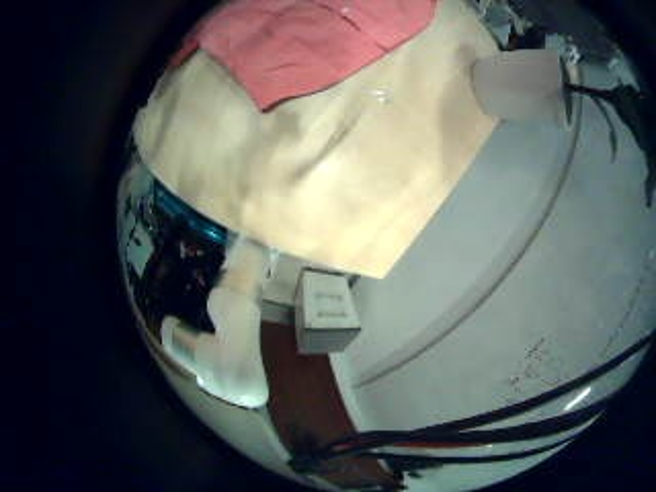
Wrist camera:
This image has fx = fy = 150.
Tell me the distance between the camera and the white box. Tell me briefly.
Somewhere near 83.2 centimeters.
